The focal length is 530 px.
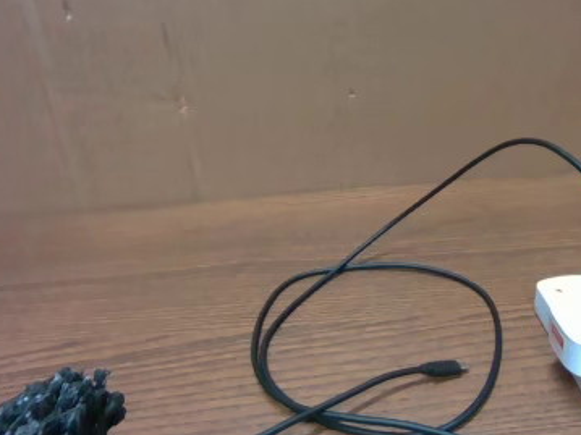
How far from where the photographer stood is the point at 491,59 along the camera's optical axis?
0.554 m

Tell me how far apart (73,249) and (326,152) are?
0.293 meters

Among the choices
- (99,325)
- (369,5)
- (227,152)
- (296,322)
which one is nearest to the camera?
(296,322)

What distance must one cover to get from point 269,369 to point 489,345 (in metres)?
0.156

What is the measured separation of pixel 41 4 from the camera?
0.583 metres

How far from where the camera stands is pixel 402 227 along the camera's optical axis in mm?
531

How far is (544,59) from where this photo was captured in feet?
1.796

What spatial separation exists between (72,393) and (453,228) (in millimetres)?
468

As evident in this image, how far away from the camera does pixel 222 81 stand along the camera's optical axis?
59.9 centimetres

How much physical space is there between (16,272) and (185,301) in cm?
20.3

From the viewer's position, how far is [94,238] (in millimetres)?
605

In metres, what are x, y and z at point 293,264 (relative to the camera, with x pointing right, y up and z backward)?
(0.005, -0.044, -0.495)

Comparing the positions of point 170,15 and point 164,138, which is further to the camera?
point 164,138

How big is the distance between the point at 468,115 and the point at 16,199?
0.554 m

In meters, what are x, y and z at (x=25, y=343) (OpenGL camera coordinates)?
(-0.208, -0.100, -0.449)

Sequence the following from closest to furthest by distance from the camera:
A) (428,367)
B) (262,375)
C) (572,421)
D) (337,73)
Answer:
(572,421), (428,367), (262,375), (337,73)

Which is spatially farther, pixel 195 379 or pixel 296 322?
pixel 296 322

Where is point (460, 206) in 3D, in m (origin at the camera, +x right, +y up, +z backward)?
(0.186, 0.012, -0.554)

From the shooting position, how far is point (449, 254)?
1.554ft

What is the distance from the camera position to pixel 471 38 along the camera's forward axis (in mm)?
547

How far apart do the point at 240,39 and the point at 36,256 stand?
1.024 ft

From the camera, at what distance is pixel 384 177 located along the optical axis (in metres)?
0.628
